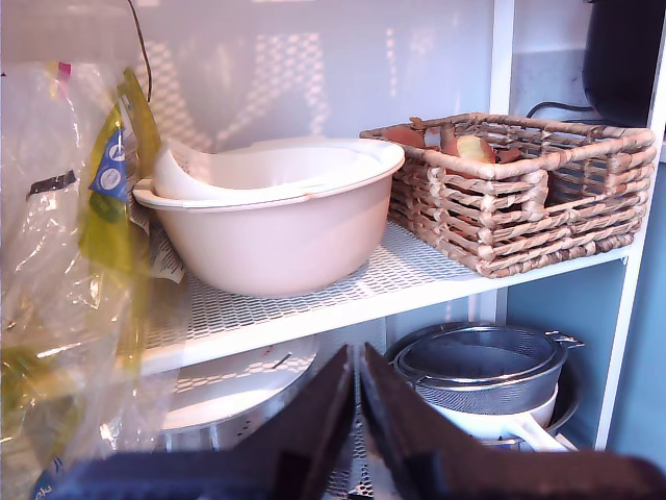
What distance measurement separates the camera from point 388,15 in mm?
599

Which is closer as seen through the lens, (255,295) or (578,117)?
(255,295)

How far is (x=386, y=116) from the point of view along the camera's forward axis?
640 millimetres

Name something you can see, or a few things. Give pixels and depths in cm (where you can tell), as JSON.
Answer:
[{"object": "shelf", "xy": [343, 297]}, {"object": "plastic bag", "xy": [73, 261], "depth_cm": 33.9}, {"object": "beige bowl", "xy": [276, 214], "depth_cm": 34.7}, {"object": "wicker basket", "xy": [510, 188]}]

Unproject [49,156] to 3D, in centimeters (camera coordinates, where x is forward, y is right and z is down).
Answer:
(33.9, -21.1, -7.4)

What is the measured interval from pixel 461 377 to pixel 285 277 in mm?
299

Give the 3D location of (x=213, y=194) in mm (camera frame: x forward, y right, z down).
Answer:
(345, -96, -48)

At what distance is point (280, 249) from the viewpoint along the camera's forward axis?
37.2 centimetres

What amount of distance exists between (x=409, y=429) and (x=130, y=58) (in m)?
0.585

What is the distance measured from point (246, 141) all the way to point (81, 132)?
0.271 m

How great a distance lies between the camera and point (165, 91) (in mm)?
569

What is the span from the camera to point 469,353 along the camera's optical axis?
687 mm

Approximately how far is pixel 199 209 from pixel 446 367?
17.48 inches

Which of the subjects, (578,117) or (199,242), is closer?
(199,242)

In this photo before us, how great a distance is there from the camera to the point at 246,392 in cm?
42.2

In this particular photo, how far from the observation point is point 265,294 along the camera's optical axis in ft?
1.334

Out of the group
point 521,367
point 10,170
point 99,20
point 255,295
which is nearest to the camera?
point 10,170

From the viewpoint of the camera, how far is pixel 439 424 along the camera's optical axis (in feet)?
0.286
